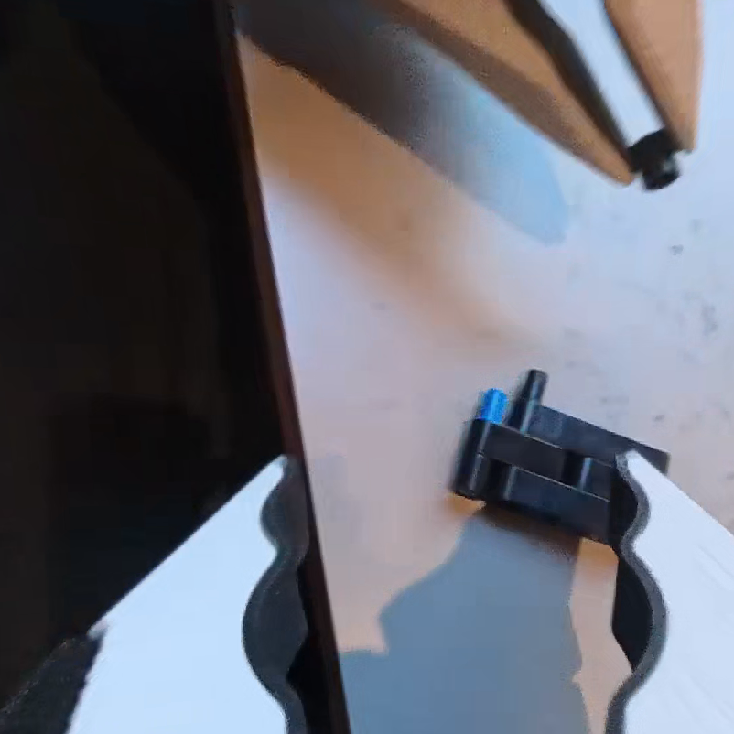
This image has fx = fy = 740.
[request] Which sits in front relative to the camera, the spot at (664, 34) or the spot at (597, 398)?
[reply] Should be the spot at (664, 34).
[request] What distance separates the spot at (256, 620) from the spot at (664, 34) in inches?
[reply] Around 4.5in, point to point.
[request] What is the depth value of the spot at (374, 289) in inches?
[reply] Estimated at 6.8in.
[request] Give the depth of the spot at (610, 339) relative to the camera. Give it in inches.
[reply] Somewhere near 7.0in.
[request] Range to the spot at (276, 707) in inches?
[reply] Somewhere near 3.0in.
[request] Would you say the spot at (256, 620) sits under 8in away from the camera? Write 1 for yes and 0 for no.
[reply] 1
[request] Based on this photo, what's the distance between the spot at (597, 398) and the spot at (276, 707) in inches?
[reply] The distance is about 4.7in.
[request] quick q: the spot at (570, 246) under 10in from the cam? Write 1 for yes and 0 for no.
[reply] 1
